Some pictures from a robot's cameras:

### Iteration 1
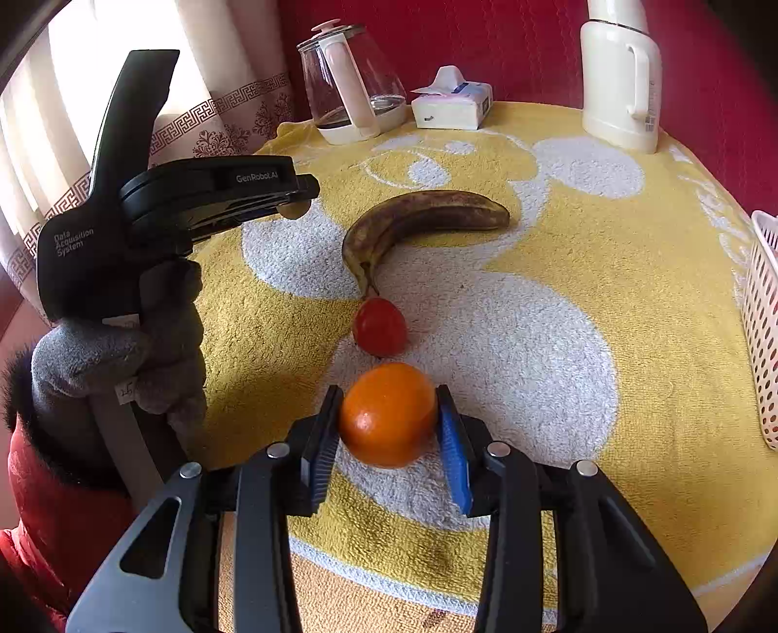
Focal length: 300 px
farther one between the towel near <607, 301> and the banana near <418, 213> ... The banana

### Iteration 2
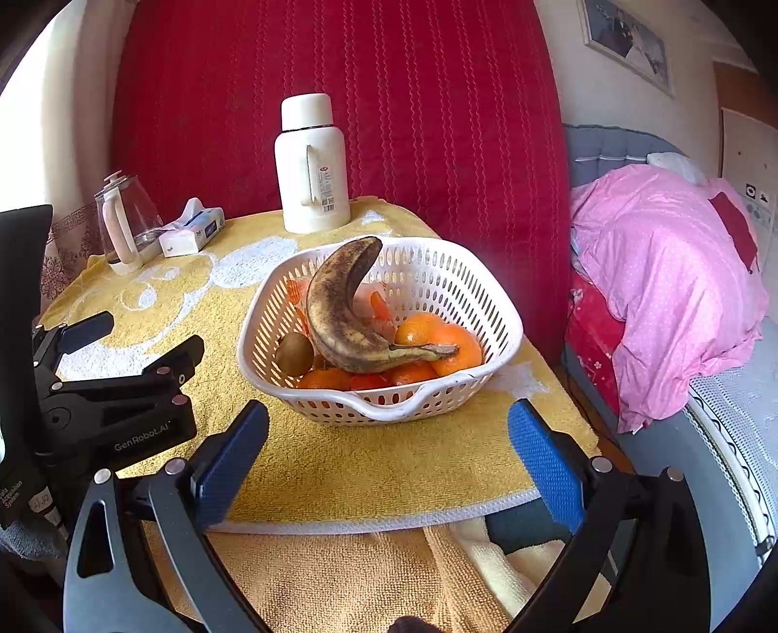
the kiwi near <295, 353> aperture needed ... 25 mm
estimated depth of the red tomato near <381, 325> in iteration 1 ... 142 mm
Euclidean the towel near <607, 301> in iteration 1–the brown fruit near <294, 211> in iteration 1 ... 213 mm
